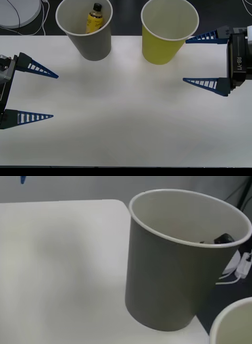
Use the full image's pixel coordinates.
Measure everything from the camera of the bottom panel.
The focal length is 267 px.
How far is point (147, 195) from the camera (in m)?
0.516
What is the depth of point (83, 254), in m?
0.743
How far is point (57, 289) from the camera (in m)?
0.629
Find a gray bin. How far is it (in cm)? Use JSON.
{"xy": [163, 278], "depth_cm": 45.1}
